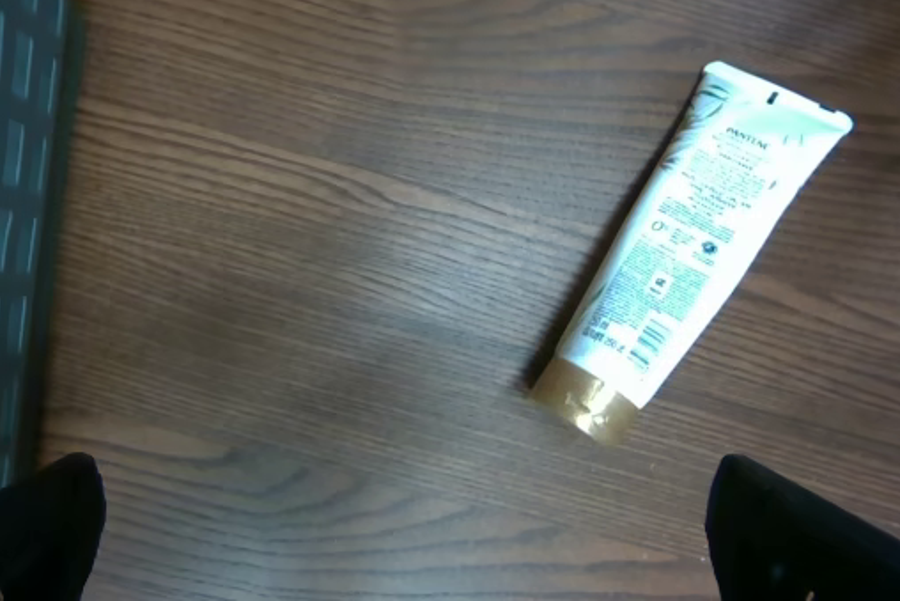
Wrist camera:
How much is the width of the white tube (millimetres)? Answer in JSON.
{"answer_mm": 60}
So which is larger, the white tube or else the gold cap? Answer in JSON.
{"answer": "white tube"}
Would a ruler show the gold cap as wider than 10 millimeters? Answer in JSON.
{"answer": true}
